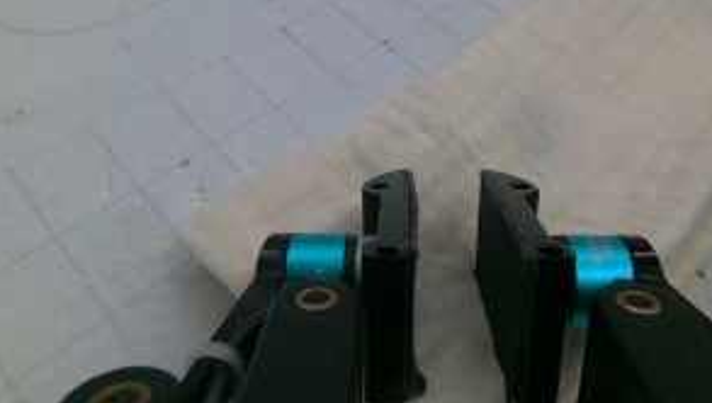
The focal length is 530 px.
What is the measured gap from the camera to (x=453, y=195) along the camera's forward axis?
4.45 inches

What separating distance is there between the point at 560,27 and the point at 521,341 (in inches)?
4.69

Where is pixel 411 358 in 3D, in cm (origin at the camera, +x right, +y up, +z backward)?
(0.9, -2.4, -8.0)

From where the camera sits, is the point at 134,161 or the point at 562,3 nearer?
the point at 134,161

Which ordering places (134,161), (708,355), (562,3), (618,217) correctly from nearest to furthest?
(708,355)
(618,217)
(134,161)
(562,3)

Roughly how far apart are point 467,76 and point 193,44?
7.9 centimetres

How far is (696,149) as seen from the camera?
0.122 m

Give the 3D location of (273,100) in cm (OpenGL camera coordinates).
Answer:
(-2.2, 2.7, -14.4)

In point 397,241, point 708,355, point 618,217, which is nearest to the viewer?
point 708,355

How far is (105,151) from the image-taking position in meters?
0.133

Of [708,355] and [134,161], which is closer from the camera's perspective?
[708,355]

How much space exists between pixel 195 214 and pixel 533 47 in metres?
0.108

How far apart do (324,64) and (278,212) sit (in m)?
0.064

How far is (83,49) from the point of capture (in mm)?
152

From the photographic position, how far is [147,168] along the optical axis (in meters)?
0.131

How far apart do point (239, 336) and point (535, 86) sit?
4.26 inches

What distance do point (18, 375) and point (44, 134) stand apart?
60 millimetres

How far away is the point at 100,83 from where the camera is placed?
0.145 metres

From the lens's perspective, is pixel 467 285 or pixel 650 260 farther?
pixel 467 285

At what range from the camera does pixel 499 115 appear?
13.2 centimetres

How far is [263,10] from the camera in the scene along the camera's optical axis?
0.538ft

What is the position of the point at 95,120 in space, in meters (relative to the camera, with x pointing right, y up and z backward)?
(-0.066, 0.021, -0.139)

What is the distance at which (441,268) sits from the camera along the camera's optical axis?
0.099m
